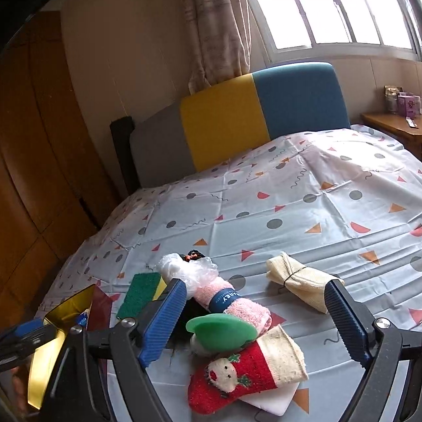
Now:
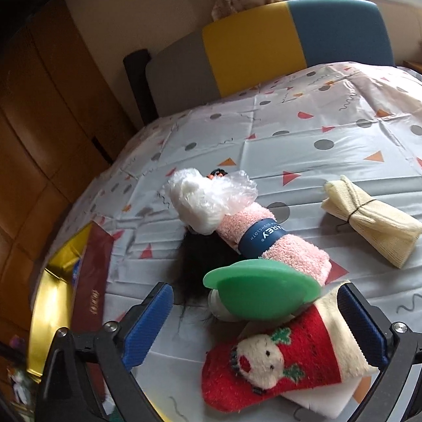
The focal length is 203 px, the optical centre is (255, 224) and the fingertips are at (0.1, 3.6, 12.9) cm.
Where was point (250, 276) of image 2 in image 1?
[216, 322]
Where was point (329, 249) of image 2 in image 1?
[271, 306]
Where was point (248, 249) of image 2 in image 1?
[215, 308]
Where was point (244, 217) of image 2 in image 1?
[211, 287]
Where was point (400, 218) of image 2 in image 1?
[320, 279]
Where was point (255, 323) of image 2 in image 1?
[219, 354]
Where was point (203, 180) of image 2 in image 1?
[182, 263]
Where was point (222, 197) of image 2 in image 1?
[195, 276]
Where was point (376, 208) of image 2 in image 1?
[304, 274]
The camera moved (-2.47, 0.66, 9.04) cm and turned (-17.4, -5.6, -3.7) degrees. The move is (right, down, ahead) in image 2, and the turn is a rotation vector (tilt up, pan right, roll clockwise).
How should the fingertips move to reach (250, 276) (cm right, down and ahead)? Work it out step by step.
Match in image 1: (216, 322)
Lens distortion: too large to triangulate
Estimated depth: about 10.8 cm
Right of the camera = (x - centre x) * depth / focal length = (250 - 255) * 10.8 / 203 = -0.3 cm
Down from the camera = (y - centre y) * depth / focal length = (276 - 224) * 10.8 / 203 = 2.8 cm
Offset = (right, down, depth) - fingertips = (-0.3, 2.8, 10.8) - (0.1, 3.6, 12.9) = (-0.4, -0.8, -2.1) cm
Would the fingertips close on that exact spot? maybe
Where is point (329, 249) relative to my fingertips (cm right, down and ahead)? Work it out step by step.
Match in image 1: (271, 306)
Lens distortion: small
Corrected for the turn = (271, 306) rotated by (17.4, 5.6, 3.7) degrees = (286, 242)
Shift in x = 286 - 329 = -43 px
Pixels from centre = 286 - 255 = 31 px
Depth = (focal length * move right - pixels from centre * move ahead) / shift = (203 * (-2.47) - 31 * 9.04) / (-43) = (-501.41 - 280.24) / (-43) = -781.65 / (-43) = 18.2 cm
Right of the camera: about 7.1 cm
Down from the camera: about 2.4 cm
Offset = (right, down, depth) - fingertips = (7.1, 2.4, 18.2) - (0.1, 3.6, 12.9) = (7.0, -1.2, 5.3) cm
Would the fingertips close on that exact spot? no
